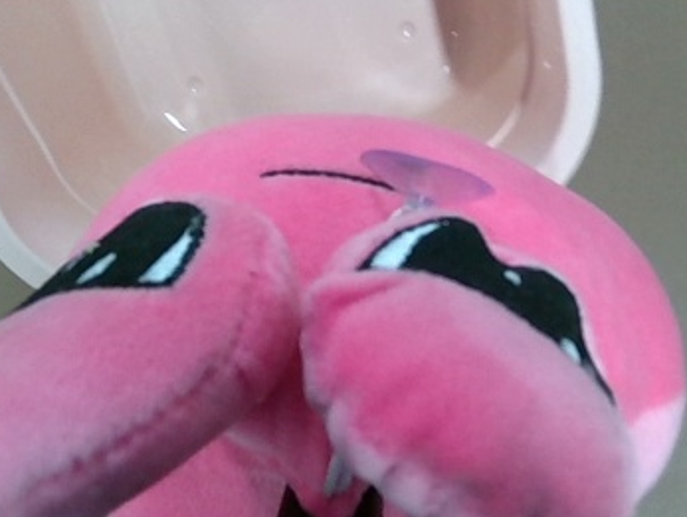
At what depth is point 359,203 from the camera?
0.603 ft

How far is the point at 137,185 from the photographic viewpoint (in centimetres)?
20.7

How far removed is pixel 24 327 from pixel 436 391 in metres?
0.072

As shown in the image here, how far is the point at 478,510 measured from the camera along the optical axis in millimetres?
121

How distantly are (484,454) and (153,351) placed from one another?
0.189ft

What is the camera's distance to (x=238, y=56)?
1.299ft

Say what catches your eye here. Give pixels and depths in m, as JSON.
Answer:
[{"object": "hot-pink toy", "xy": [406, 262], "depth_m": 0.152}]

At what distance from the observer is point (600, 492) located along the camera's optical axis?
117mm

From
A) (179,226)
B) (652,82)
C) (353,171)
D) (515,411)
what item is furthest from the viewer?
(652,82)

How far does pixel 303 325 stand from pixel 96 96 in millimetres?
289

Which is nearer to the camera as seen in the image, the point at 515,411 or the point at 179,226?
the point at 515,411

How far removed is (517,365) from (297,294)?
0.158 feet

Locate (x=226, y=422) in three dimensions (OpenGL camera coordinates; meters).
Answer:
(-0.021, -0.030, -0.143)

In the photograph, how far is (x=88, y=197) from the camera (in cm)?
35.9

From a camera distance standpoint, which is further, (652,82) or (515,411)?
(652,82)

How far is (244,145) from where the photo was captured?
0.667 feet

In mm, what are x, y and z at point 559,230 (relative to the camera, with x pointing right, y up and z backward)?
(57, 7, -199)

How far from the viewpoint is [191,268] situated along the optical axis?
0.146 metres
